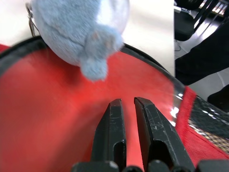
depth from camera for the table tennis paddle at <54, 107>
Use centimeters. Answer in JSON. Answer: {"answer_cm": 11}
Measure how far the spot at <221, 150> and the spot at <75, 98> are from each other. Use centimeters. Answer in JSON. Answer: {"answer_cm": 13}
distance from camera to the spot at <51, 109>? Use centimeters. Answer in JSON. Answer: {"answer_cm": 10}
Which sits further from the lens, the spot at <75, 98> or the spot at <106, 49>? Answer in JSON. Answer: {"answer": "spot at <75, 98>"}
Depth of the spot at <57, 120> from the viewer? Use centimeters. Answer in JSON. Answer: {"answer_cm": 10}
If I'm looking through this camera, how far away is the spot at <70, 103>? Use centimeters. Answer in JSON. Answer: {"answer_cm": 11}
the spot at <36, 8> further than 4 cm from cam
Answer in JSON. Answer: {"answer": true}
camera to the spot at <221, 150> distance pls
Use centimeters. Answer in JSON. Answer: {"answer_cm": 11}
